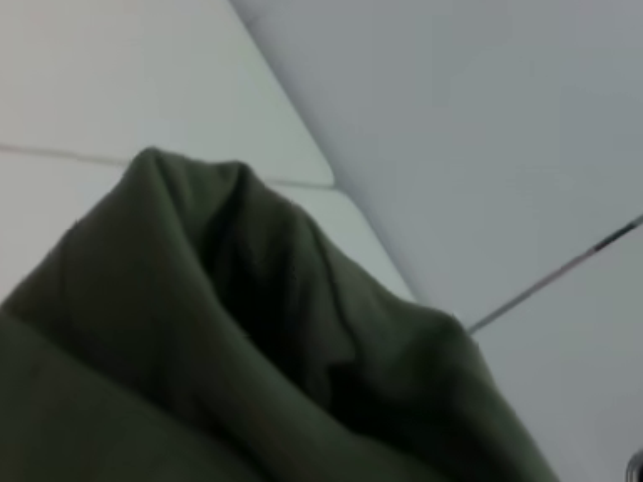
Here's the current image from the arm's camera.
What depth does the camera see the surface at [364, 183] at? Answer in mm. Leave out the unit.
954

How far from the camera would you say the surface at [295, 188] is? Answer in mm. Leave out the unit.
863

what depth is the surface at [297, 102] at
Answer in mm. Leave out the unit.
980

